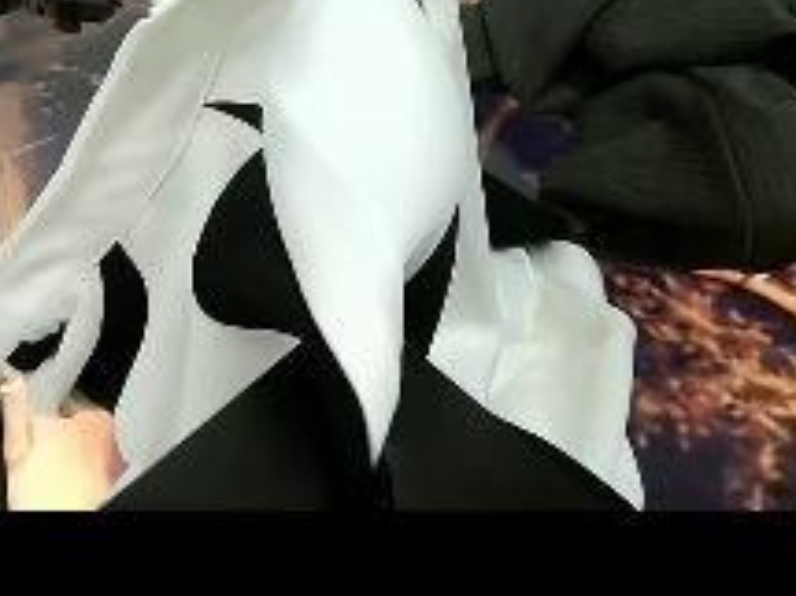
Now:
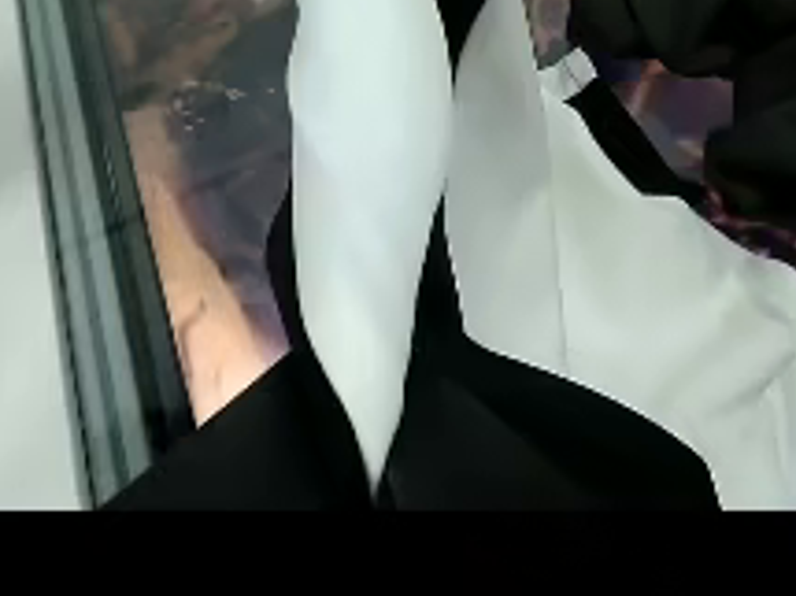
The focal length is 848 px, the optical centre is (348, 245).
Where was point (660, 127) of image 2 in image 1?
[505, 157]
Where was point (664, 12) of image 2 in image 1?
[519, 51]
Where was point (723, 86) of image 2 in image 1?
[564, 124]
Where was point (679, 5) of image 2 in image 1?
[532, 45]
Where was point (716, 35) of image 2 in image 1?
[564, 78]
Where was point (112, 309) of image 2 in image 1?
out of view
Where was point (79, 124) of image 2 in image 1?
out of view
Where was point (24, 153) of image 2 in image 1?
out of view
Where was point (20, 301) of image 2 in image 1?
out of view
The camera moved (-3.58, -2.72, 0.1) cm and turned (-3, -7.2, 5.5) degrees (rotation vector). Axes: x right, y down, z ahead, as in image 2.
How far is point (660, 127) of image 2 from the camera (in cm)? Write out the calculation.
In image 1: (505, 157)
Lens distortion: small
Corrected for the turn = (505, 157) rotated by (3, 7.2, -5.5) degrees = (608, 88)
Shift in x = 608 - 660 = -52 px
Pixels from centre = 608 - 348 = 260 px
Depth = (focal length × move right - pixels from centre × move ahead) / shift = (848 × (-3.58) - 260 × 0.1) / (-52) = (-3035.84 - 26) / (-52) = -3061.84 / (-52) = 58.9 cm
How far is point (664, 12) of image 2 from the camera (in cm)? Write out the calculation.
In image 1: (519, 51)
Lens distortion: small
Corrected for the turn = (519, 51) rotated by (3, 7.2, -5.5) degrees = (614, -25)
Shift in x = 614 - 664 = -50 px
Pixels from centre = 614 - 348 = 266 px
Depth = (focal length × move right - pixels from centre × move ahead) / shift = (848 × (-3.58) - 266 × 0.1) / (-50) = (-3035.84 - 26.6) / (-50) = -3062.44 / (-50) = 61.2 cm
